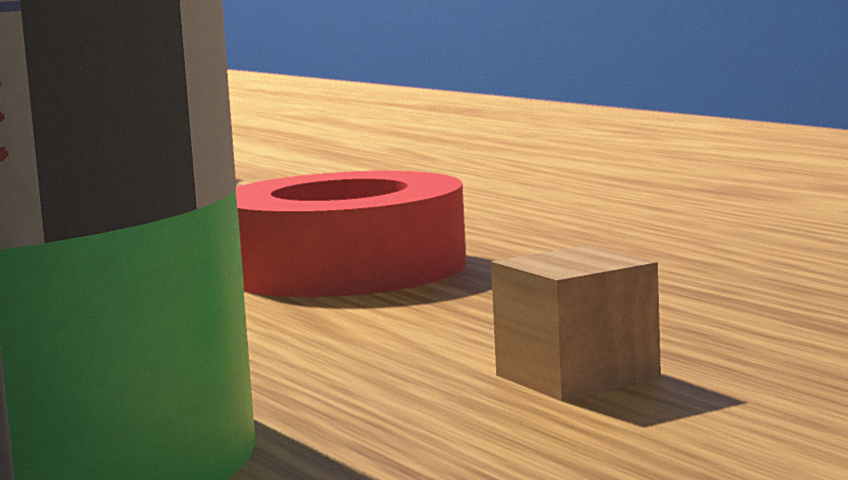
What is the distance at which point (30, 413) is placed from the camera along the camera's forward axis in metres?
0.20

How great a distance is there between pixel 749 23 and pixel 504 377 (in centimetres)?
273.9

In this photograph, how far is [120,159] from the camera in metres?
0.21

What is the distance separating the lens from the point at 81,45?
0.655ft

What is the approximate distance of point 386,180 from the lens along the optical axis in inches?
14.97

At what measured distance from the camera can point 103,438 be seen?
20.8 centimetres

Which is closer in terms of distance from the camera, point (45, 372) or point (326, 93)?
point (45, 372)

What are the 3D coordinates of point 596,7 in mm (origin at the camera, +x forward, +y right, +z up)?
(2922, 317, 427)

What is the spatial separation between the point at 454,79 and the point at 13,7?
278.0cm

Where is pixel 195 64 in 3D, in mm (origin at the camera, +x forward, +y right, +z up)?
(218, -31, 24)

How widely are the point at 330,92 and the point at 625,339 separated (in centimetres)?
57.0

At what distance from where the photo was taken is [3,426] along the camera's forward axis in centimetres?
16.4

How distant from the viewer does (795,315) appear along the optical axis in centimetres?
30.6

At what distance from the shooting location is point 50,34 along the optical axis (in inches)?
7.75

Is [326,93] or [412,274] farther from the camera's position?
[326,93]

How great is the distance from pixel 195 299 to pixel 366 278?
0.413 ft

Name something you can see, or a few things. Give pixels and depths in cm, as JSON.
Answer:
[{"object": "block", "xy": [576, 321], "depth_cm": 25.7}]

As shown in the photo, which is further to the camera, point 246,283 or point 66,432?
point 246,283
